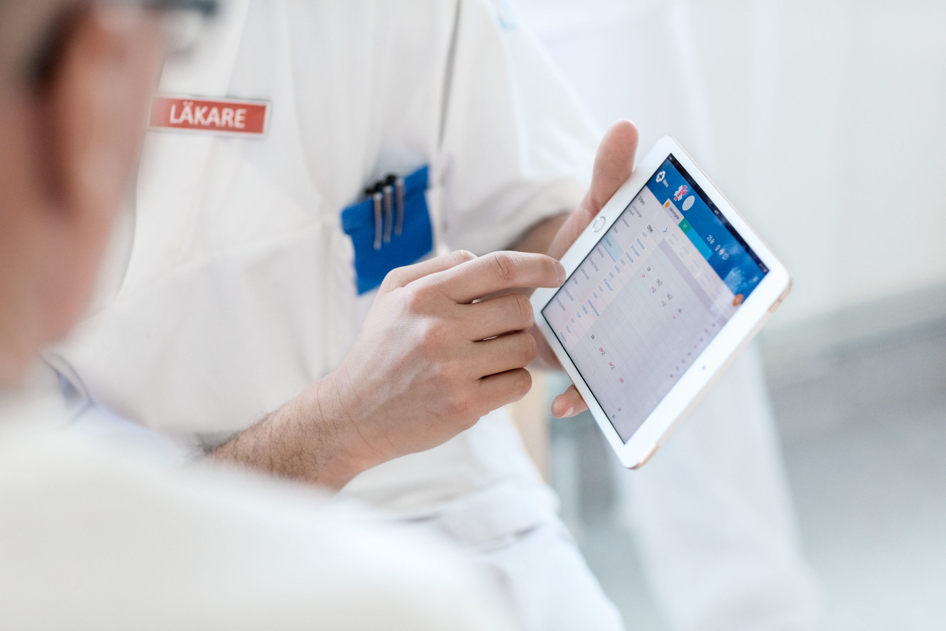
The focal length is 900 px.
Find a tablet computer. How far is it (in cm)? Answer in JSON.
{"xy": [656, 301], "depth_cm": 56.8}
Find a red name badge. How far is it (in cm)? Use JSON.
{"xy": [209, 115], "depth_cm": 62.6}
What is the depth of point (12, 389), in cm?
35.1
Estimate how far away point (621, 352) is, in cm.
58.2
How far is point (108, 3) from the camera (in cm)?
31.7
